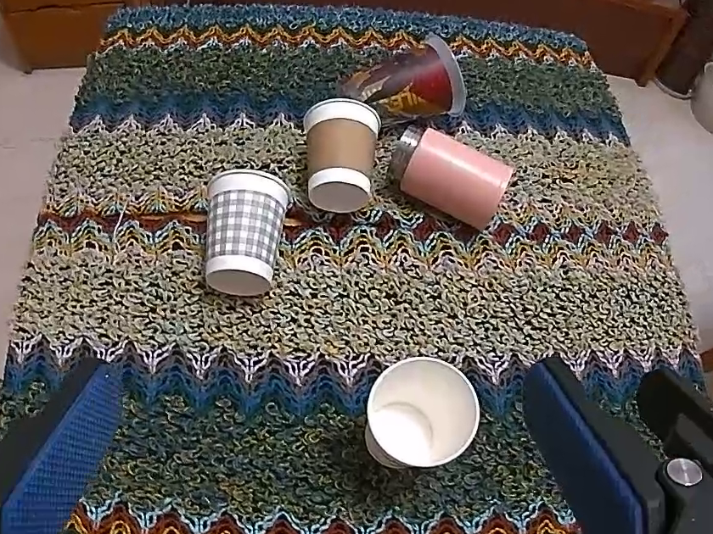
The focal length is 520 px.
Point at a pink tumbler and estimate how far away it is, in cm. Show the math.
Position in the image: (440, 170)
Edges: (394, 148), (501, 201)
Size in pixels = sqrt((501 - 394)^2 + (201 - 148)^2) = 119 px
True size: about 10.4 cm
Distance from the camera = focal length * true size / size in pixels = 520 * 10.4 / 119 = 45.4 cm
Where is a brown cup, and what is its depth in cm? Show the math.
Position in the image: (340, 132)
Edges: (342, 98), (342, 212)
Size in pixels = 212 - 98 = 114 px
True size: about 10.1 cm
Distance from the camera = focal length * true size / size in pixels = 520 * 10.1 / 114 = 46.1 cm
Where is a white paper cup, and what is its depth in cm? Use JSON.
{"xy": [421, 403], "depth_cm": 32.0}
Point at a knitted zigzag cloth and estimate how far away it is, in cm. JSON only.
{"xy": [237, 488], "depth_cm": 34.8}
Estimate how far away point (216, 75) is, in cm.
56.6
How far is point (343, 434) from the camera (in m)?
0.375
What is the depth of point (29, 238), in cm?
116.2
